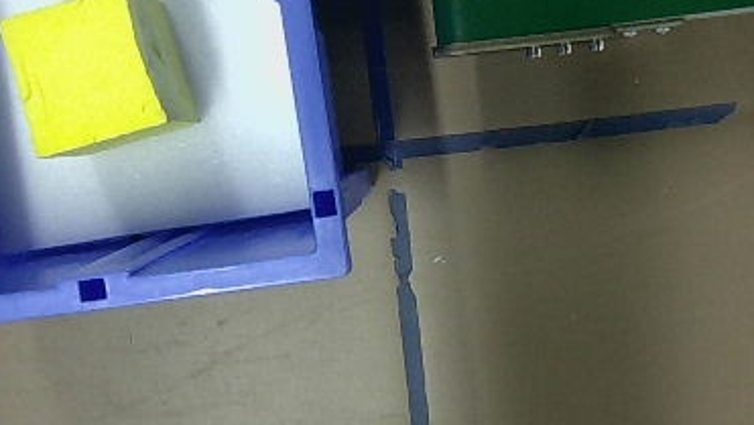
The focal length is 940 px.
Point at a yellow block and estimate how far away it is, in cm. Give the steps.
Location: (94, 59)
Endpoints: (20, 92), (176, 48)
Apparent size = sqrt((176 - 20)**2 + (92 - 48)**2) = 162 px
Real size ~ 7.3 cm
Distance = focal length * real size / apparent size = 940 * 7.3 / 162 = 42.4 cm
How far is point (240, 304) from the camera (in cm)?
50.5
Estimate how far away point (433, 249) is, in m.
0.50
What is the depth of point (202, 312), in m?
0.51
